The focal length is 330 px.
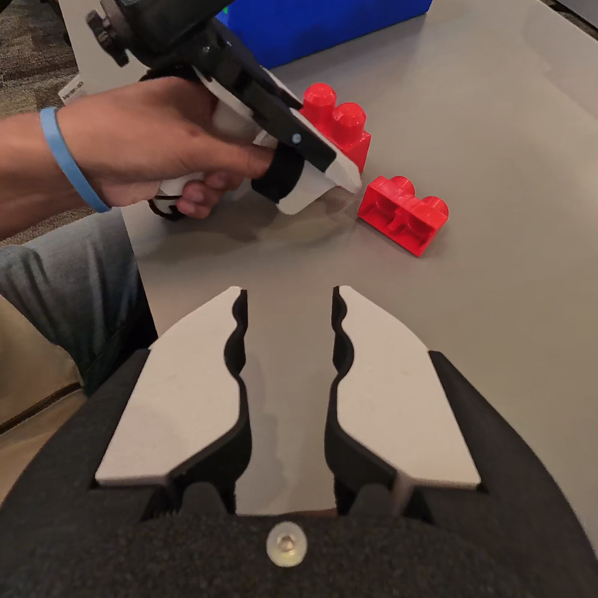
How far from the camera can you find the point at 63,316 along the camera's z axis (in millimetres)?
412

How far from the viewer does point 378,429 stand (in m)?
0.070

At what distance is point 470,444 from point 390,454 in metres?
0.017

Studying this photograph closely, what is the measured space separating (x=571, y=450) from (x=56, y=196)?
0.362 metres

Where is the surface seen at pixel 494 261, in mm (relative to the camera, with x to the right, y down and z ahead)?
(158, -30, 275)

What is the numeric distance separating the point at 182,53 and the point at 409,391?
197 millimetres

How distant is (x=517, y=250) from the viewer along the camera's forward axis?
11.06 inches

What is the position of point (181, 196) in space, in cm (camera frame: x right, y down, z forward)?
(-8.7, -7.5, 24.7)

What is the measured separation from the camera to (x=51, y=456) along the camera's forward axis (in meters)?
0.063

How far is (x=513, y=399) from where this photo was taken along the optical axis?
22.4cm

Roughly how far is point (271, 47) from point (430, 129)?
0.614 feet

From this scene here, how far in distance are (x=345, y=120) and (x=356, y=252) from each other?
3.95 inches

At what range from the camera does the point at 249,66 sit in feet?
0.601

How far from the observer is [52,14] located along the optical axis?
5.851 ft

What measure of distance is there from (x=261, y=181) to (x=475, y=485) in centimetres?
21.5

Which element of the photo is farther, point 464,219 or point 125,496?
point 464,219

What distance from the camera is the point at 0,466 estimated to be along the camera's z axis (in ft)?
0.789

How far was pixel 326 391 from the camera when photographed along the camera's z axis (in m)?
0.222

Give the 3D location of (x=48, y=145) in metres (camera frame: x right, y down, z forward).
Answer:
(-0.140, -0.085, 0.185)
